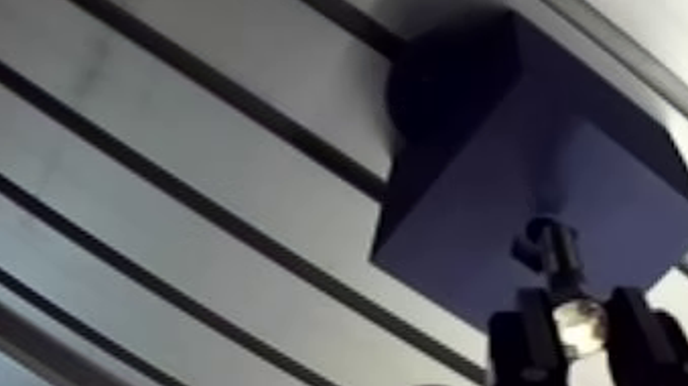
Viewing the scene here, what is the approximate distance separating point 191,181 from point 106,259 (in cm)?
6.4

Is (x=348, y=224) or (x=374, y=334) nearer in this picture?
(x=348, y=224)

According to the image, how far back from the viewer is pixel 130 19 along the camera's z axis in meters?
0.289

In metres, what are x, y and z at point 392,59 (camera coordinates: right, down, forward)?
(0.017, -0.048, 0.277)

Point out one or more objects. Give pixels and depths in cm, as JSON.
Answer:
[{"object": "blue block", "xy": [479, 159], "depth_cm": 21.2}]

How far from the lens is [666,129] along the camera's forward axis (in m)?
0.266

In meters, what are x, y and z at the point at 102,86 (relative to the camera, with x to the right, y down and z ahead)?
(-0.097, -0.043, 0.299)

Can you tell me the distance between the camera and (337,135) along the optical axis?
294 millimetres

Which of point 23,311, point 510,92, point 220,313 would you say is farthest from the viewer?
point 23,311

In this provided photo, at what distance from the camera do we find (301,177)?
0.304 m

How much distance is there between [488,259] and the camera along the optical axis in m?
0.226

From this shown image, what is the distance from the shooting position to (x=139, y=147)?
0.309 m

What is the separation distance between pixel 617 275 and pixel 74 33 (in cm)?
21.9

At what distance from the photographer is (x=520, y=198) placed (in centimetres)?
21.5

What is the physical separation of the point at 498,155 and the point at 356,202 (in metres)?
0.103

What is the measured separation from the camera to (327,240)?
316 mm

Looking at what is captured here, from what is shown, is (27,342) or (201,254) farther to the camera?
(27,342)

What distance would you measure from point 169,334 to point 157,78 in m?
0.124
